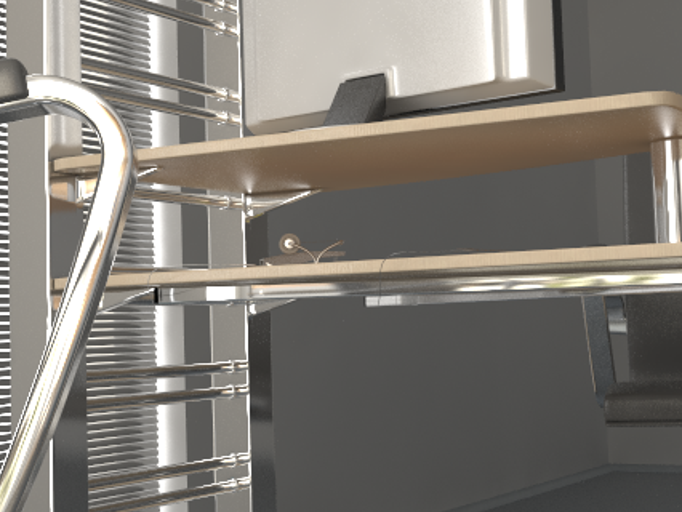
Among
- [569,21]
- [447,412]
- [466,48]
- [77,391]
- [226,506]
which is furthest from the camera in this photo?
[569,21]

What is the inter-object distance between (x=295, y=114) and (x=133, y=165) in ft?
4.18

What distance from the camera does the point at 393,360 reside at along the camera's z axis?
4.54 m

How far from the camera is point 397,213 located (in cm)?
462

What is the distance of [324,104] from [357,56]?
0.08m

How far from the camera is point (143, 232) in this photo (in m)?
3.57

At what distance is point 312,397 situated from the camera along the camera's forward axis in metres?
4.10

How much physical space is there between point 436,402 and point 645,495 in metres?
1.05

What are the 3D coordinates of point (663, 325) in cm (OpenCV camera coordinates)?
(63, 13, 277)

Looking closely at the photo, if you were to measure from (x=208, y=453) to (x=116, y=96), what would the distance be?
174cm

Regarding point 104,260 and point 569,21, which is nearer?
point 104,260

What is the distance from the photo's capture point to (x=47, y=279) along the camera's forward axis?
188cm

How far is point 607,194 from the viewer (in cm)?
626

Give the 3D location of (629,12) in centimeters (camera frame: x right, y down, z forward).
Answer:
(127, -107, 623)

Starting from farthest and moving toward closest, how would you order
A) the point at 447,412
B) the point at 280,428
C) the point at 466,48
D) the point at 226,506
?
1. the point at 447,412
2. the point at 280,428
3. the point at 226,506
4. the point at 466,48

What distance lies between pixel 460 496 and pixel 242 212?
283cm

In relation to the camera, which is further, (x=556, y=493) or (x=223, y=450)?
(x=556, y=493)

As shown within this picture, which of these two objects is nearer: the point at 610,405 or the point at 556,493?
the point at 610,405

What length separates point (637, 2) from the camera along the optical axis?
6217 millimetres

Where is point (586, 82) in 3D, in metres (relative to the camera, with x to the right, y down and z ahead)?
(1.08, -0.77, 6.26)

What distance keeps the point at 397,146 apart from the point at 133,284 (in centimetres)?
38

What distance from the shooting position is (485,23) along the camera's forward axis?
1728 mm

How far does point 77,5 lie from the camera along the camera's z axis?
1952 mm
